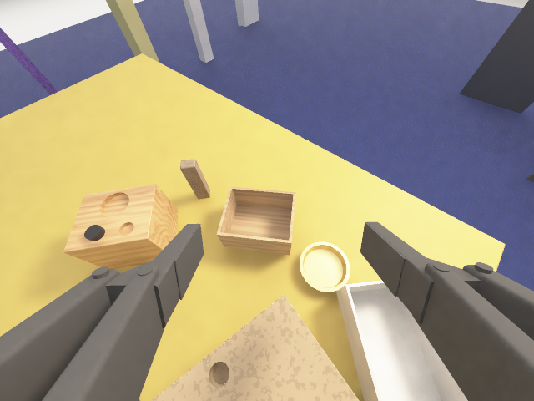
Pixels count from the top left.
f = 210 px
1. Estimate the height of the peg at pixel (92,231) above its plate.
6 millimetres.
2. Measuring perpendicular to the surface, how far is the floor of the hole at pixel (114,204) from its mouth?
6 millimetres.
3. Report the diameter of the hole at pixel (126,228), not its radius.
15 millimetres.
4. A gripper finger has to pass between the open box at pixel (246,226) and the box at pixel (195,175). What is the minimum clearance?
40 millimetres.
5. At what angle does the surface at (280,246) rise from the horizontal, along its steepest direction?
89°.
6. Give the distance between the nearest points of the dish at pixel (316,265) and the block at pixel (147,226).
155 millimetres.
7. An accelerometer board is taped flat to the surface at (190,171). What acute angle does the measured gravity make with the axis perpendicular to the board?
88°.
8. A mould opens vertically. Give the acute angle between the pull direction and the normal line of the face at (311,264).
0°.
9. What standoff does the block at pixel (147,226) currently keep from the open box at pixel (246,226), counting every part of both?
63 millimetres.
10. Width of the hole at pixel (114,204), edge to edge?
31 millimetres.
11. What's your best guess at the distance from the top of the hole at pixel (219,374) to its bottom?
9 millimetres.
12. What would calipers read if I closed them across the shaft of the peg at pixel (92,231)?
16 millimetres.
